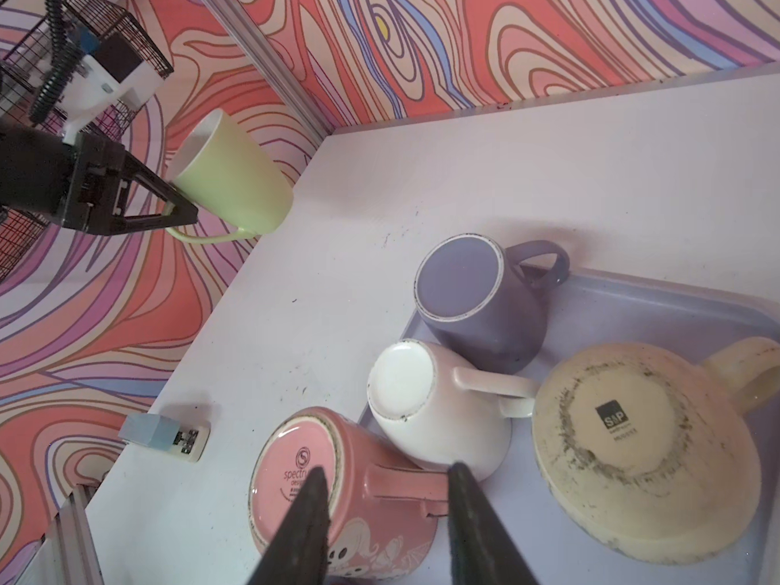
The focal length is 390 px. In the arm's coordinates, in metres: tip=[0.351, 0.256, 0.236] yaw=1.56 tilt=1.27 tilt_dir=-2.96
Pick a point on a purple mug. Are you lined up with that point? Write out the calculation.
Purple mug: pixel (478, 304)
Going straight down, the gripper lands at: (570, 577)
Offset right in the image ≈ 0.002 m
Offset up in the image ≈ 0.135 m
Image right, in the arm's axes = (cos(yaw), sin(yaw)) = (cos(1.56), sin(1.56)) = (0.011, 1.000)
Image up, in the arm's axes = (-sin(yaw), cos(yaw)) = (-1.000, 0.011)
Move = offset right × image right + offset up × image up = 0.002 × (0.011, 1.000) + 0.135 × (-1.000, 0.011) = (-0.135, 0.003) m
Target = tip + move = (0.351, 0.256) + (-0.135, 0.003) = (0.216, 0.259) m
Length of the move = √((-0.135)² + 0.003²) = 0.135 m
Lined up (within 0.02 m)? 0.135 ≥ 0.02, so no
